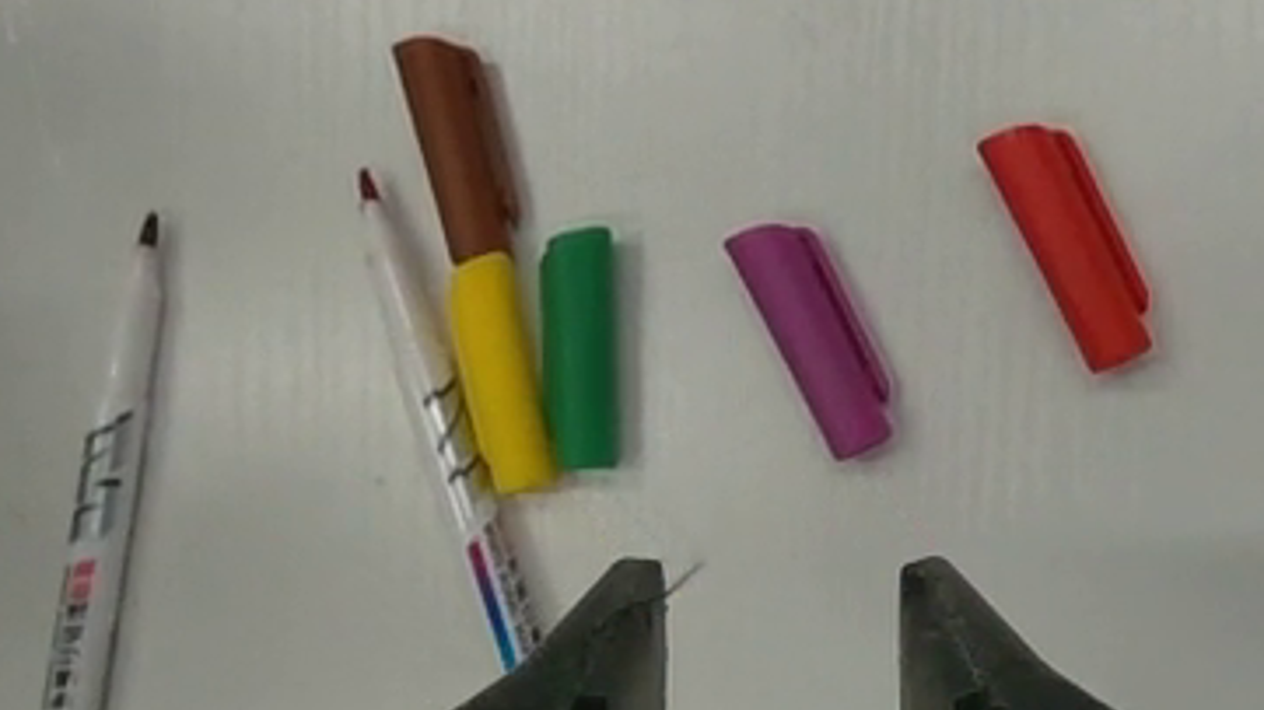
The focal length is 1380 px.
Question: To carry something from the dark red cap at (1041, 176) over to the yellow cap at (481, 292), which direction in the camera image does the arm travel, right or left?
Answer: left

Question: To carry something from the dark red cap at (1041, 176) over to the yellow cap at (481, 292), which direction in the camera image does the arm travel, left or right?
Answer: left

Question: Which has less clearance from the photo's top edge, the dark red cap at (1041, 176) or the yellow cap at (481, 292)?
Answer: the dark red cap

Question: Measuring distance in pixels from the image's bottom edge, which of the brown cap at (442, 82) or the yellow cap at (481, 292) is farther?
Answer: the brown cap

